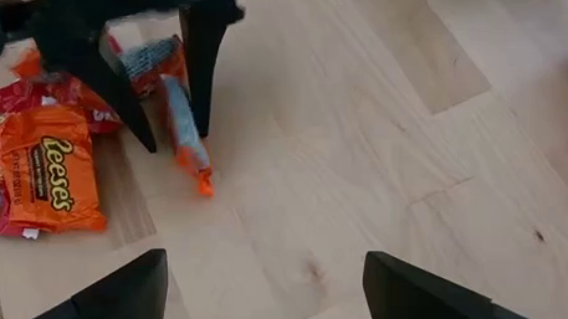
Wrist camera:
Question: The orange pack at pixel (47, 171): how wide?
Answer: approx. 0.048m

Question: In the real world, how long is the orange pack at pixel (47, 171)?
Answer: approx. 0.070m

